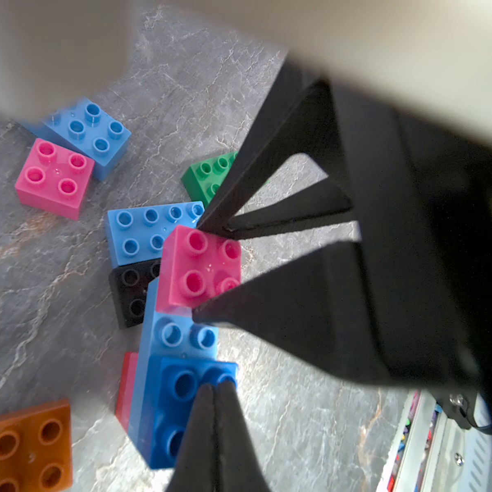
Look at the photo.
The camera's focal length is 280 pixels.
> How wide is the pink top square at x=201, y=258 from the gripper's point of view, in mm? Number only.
32
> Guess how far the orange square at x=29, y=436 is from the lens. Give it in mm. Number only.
120
